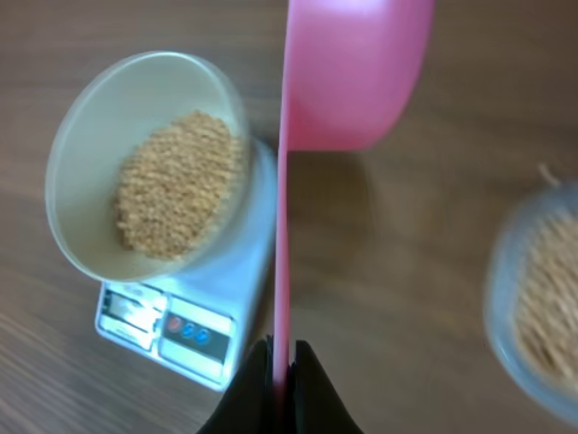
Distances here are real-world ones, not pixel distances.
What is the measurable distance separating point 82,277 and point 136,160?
0.152 m

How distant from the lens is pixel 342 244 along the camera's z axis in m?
0.311

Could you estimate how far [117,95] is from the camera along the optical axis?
30.9 cm

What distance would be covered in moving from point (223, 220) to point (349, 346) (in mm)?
140

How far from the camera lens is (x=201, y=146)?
1.035ft

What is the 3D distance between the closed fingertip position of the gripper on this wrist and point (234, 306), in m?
0.222

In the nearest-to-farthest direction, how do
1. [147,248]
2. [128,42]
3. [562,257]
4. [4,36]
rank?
[562,257]
[147,248]
[128,42]
[4,36]

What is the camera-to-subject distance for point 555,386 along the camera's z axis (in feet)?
0.636

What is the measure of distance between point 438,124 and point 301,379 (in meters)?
0.276

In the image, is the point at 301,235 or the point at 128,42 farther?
the point at 128,42

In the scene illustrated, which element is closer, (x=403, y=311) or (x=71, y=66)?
(x=403, y=311)

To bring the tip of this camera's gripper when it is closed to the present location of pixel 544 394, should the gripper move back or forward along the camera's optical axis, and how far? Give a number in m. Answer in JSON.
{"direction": "forward", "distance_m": 0.094}

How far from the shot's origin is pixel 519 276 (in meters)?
0.207

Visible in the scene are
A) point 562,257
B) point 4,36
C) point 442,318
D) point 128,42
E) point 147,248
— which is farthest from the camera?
point 4,36

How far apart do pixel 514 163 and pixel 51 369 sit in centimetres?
46.2

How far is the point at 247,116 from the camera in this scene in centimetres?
36.6

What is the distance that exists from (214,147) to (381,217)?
0.143 metres

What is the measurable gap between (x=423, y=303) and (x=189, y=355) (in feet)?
0.625

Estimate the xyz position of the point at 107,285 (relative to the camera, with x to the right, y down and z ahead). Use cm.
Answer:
(-16.9, 6.4, 36.1)

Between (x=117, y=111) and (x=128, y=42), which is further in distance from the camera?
(x=128, y=42)

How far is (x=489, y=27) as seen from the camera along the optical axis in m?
0.303

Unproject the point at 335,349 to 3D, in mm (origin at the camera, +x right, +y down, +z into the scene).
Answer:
(35, 100, 298)

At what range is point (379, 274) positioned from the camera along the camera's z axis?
297 mm

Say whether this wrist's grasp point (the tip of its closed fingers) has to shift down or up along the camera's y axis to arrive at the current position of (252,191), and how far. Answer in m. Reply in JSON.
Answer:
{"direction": "up", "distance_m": 0.054}

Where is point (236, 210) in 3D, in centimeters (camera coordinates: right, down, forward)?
(-3.5, -0.4, 25.9)

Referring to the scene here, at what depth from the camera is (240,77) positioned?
378mm

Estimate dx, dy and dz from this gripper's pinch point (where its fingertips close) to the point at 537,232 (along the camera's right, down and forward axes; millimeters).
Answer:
(137, -26, 118)
